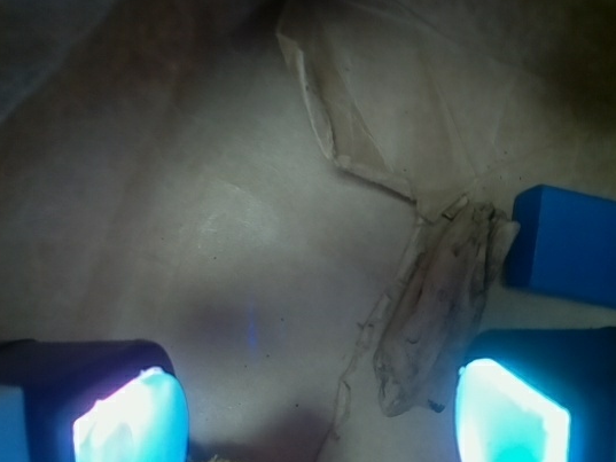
Input: Is the camera more than 4 cm away from the small rough brown wood chip located at 436,303?
A: Yes
B: No
Output: A
Input: I'd like the distance from the camera to the blue rectangular block located at 602,249.
A: 19.2 cm
B: 9.8 cm
Output: B
Input: For the surface at 348,37 and the surface at 23,234, how much farther from the camera is the first?
Output: 2.5 cm
